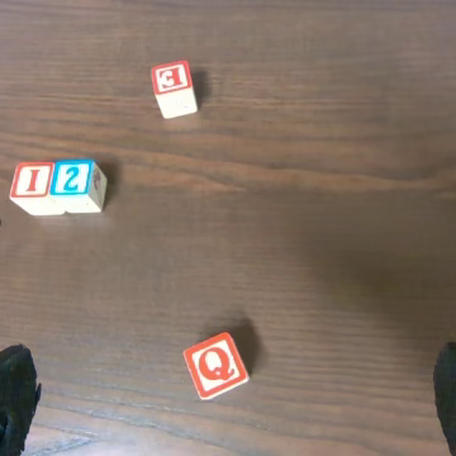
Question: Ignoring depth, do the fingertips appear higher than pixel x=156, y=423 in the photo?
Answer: Yes.

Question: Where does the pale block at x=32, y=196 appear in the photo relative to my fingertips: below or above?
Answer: In the photo, the pale block at x=32, y=196 is above the fingertips.

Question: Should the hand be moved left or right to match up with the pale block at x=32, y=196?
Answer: Left for the pale block at x=32, y=196.

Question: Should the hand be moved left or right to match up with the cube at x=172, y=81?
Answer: Left for the cube at x=172, y=81.

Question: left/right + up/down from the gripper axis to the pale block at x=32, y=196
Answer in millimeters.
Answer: The gripper should go 144 mm left and 33 mm down.

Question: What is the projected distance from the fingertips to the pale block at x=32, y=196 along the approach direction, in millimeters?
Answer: Something like 206 mm.

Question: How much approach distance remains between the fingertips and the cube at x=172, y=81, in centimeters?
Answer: Roughly 27.1 cm.

